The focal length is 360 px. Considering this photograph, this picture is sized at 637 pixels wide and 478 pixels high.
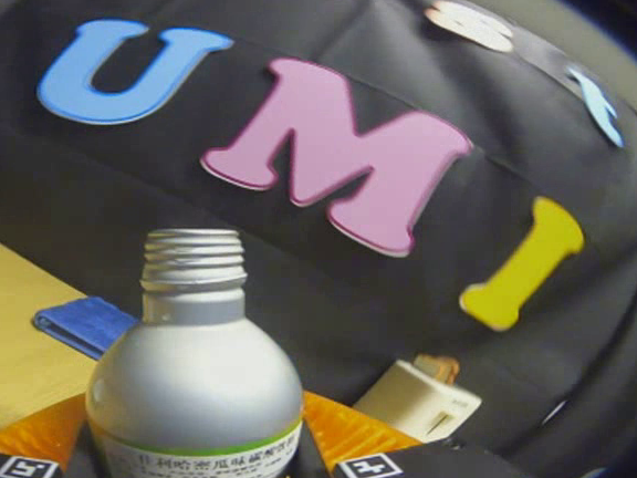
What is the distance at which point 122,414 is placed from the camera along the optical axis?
66 mm

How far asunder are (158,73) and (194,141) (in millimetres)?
150

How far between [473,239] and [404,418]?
1.132ft

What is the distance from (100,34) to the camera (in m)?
0.43

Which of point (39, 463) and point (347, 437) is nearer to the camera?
point (39, 463)

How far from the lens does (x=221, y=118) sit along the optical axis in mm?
509

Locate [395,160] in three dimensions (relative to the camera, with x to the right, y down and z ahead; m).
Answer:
(0.132, -0.140, 0.552)

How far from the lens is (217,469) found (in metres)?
0.07

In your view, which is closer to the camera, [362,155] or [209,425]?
[209,425]

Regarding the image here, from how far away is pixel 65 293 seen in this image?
41.8 cm

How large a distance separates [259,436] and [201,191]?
0.49m

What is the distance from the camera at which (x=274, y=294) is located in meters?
0.54

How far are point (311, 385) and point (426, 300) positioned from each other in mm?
257

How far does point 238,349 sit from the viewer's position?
3.27 inches

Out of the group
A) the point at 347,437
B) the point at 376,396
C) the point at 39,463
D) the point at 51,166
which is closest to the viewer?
the point at 39,463

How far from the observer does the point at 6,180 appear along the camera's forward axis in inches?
16.06

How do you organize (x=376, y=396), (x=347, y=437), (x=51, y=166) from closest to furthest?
(x=347, y=437)
(x=51, y=166)
(x=376, y=396)

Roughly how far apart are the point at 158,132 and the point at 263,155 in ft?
0.57

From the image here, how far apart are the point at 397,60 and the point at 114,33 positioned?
0.51 metres

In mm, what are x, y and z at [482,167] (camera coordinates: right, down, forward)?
(311, -144, 579)

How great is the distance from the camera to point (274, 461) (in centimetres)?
8.0

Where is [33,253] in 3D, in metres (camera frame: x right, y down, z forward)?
(-0.489, 0.023, 0.461)
